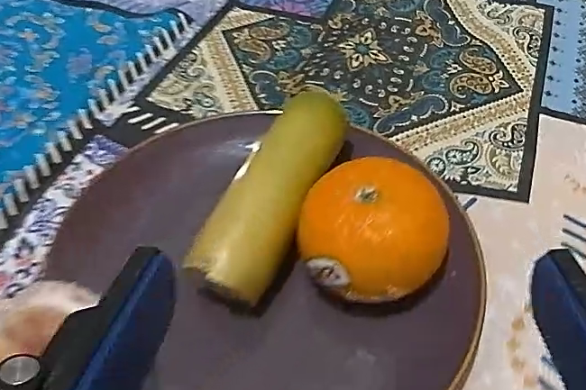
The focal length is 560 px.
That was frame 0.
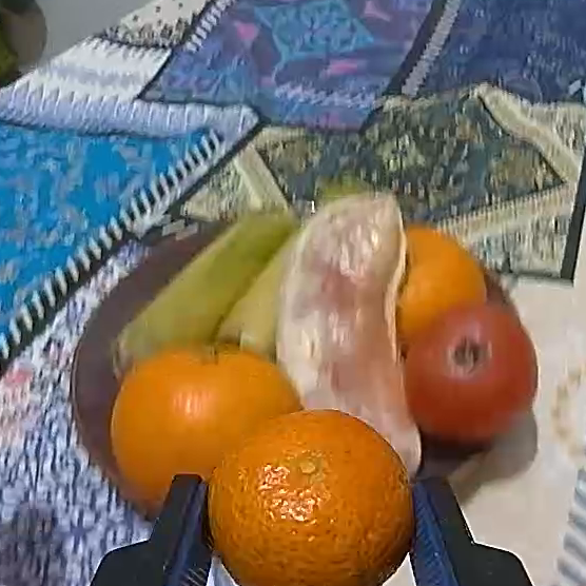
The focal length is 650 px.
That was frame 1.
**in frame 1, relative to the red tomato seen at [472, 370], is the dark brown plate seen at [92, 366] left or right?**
Left.

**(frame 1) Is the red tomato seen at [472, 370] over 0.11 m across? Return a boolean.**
False

